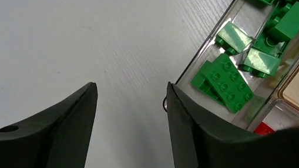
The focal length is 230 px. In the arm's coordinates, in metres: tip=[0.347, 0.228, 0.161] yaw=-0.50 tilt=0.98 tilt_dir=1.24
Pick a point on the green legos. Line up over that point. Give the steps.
Green legos: at (228, 76)
Where the gripper would land: (163, 84)
Offset right in the picture ≈ 0.073 m
Offset up in the picture ≈ 0.010 m
Picture right, in the arm's axes = (cos(yaw), sin(yaw)) = (cos(-0.50), sin(-0.50)) = (0.878, -0.479)
Picture up, in the arm's axes = (-sin(yaw), cos(yaw)) = (0.479, 0.878)
Move = offset right × picture right + offset up × picture up = 0.073 × (0.878, -0.479) + 0.010 × (0.479, 0.878) = (0.069, -0.026) m
New position = tip + move = (0.347, 0.228) + (0.069, -0.026) = (0.416, 0.202) m
Length of the move = √(0.069² + (-0.026)²) = 0.074 m
Already lined up (within 0.02 m)? 0.074 ≥ 0.02, so no
